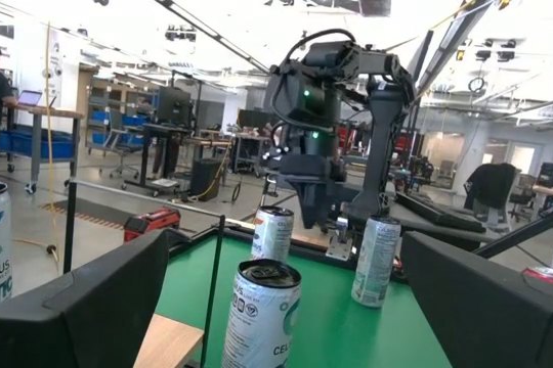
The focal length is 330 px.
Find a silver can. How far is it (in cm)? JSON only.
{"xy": [267, 280], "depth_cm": 26.4}
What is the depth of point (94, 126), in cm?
524.0
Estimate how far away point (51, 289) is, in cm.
6.5
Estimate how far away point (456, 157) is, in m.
4.630
